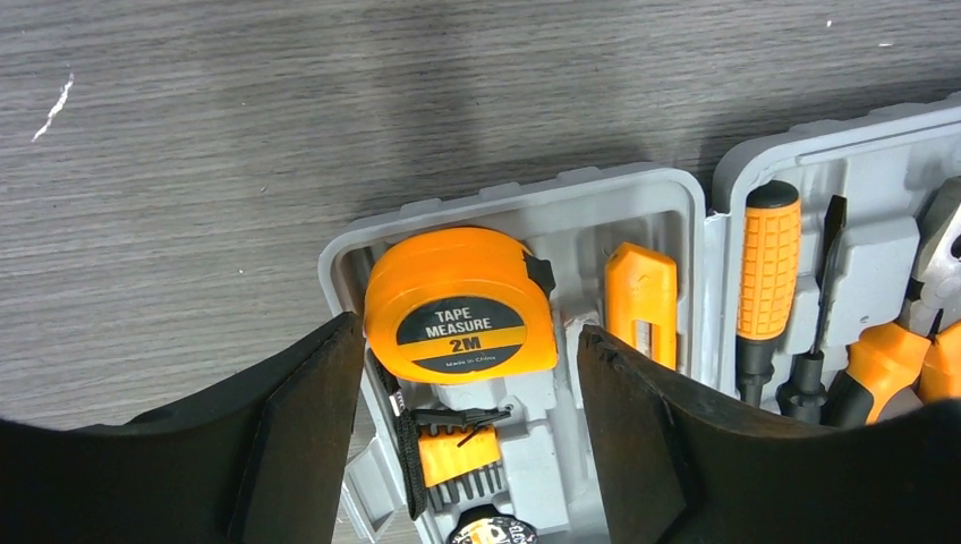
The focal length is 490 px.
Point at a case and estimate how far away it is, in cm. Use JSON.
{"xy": [882, 158], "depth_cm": 16.0}
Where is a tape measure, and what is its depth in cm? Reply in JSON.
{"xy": [458, 329], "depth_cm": 15.1}
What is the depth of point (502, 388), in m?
0.184
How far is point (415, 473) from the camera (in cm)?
19.4
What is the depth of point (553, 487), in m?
0.213
